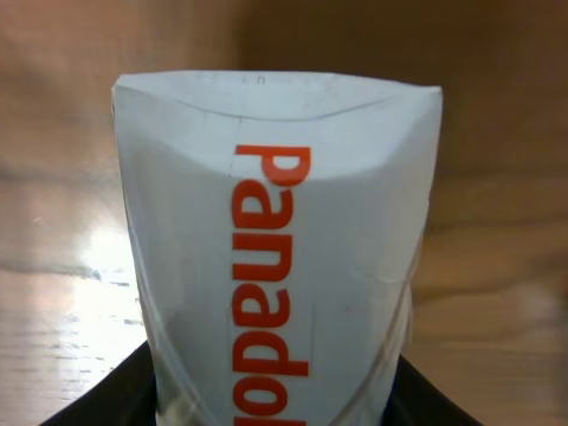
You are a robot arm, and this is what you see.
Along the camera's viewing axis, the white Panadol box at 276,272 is 0.059 metres out.
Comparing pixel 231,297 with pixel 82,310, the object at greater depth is pixel 82,310.
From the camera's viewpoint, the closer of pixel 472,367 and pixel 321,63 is pixel 321,63.
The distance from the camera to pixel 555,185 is 0.130 metres.
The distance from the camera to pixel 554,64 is 0.118 metres.
